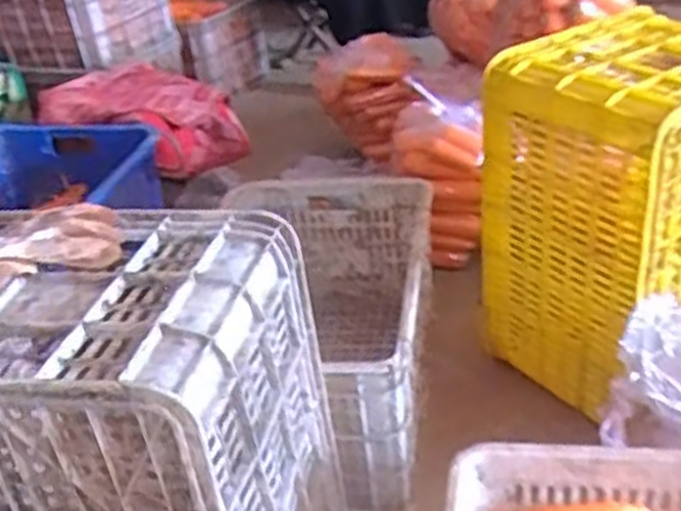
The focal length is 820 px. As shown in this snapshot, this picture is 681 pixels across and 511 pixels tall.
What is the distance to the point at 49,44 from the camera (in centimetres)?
208.0

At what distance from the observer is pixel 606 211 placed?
105.0 centimetres

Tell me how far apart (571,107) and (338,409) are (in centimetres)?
47.6

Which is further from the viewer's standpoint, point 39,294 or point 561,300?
point 561,300

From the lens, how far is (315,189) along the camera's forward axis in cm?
146.5

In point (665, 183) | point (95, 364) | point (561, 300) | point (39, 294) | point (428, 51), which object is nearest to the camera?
point (95, 364)

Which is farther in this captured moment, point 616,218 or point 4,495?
point 616,218

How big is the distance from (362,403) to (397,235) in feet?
1.62

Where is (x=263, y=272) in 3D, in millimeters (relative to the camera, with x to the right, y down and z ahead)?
(-70, 16, 756)

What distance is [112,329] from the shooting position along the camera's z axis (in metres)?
0.67

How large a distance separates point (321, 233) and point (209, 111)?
0.49 metres

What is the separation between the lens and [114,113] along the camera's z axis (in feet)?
5.83

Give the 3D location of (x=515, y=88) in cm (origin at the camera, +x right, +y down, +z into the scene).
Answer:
(23.8, -22.7, 111.3)

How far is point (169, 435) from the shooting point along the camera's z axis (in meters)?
0.60

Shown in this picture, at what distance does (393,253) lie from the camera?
57.91 inches

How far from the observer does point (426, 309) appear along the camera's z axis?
52.60 inches

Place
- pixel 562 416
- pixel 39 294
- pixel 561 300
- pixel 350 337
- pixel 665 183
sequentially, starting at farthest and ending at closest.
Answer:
1. pixel 350 337
2. pixel 562 416
3. pixel 561 300
4. pixel 665 183
5. pixel 39 294

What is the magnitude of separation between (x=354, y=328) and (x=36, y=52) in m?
1.17

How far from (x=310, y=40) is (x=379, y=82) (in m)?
0.94

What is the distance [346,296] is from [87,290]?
822 mm

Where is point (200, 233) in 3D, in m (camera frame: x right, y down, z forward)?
(-0.132, -0.021, 0.787)

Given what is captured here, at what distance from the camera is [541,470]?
0.82 m

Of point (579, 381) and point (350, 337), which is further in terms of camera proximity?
point (350, 337)
